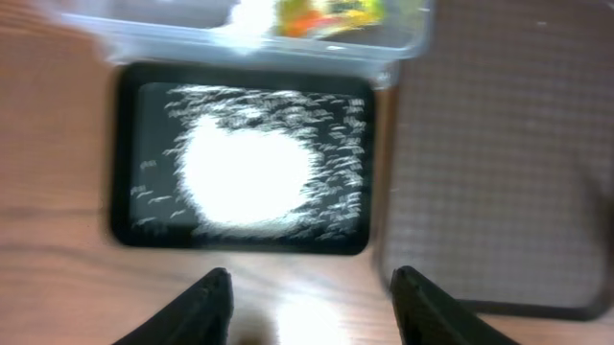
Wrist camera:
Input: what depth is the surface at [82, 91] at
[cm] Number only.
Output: 35
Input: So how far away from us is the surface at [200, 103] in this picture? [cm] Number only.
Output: 35
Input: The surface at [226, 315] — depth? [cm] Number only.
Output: 9
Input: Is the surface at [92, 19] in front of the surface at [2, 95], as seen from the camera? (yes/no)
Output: yes
